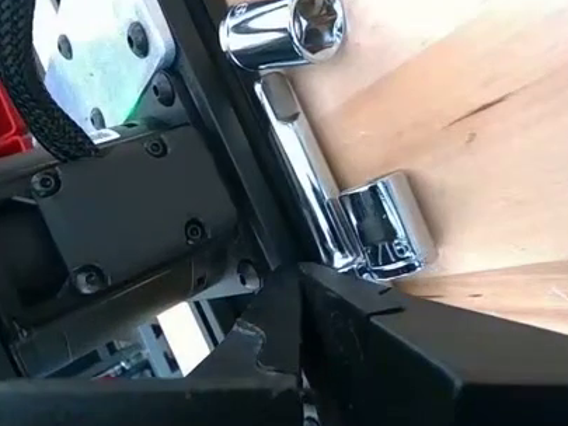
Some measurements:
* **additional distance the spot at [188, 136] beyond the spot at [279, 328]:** 3 cm
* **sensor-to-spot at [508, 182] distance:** 8 cm
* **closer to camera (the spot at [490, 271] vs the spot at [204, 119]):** the spot at [490, 271]
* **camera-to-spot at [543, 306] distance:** 9 cm
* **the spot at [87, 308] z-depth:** 10 cm
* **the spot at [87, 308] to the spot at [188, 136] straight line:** 5 cm
